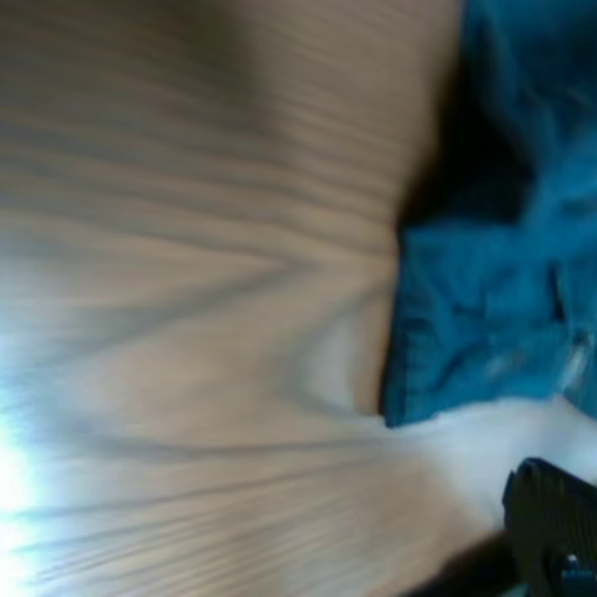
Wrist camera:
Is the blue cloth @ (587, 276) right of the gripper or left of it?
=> Right.
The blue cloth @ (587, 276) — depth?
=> About 311 mm.
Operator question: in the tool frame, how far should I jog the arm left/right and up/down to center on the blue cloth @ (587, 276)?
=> Right by 196 mm, down by 53 mm.
